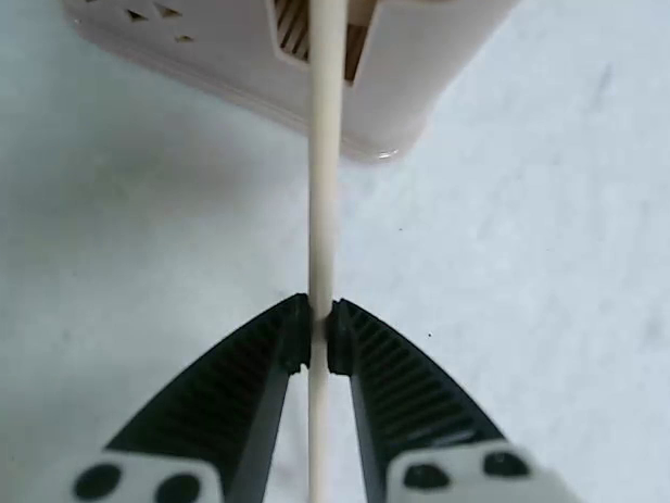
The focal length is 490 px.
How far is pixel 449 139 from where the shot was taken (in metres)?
0.203

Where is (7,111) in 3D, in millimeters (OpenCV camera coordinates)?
(-125, -54, 191)

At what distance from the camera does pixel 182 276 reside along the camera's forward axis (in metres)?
0.191

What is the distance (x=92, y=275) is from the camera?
18.9 centimetres

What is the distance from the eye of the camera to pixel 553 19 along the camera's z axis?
210 mm

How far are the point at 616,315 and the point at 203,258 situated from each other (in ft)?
0.559

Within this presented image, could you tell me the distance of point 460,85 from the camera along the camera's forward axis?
0.205 metres

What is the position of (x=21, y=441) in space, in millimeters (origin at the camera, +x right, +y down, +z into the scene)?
(-115, 70, 183)

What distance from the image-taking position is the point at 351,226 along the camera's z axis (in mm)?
197

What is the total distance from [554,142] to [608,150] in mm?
24

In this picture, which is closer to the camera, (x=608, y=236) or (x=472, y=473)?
(x=472, y=473)

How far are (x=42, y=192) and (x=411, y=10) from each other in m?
0.161

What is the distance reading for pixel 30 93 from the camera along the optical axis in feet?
0.630

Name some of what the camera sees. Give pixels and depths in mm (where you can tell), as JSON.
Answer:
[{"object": "basket", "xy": [425, 57], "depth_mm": 106}, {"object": "single wooden chopstick", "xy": [326, 155]}]

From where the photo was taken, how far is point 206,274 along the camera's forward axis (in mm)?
192

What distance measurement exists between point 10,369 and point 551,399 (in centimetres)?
20.9

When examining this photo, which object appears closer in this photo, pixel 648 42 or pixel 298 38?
pixel 298 38

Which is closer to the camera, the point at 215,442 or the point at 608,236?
the point at 215,442
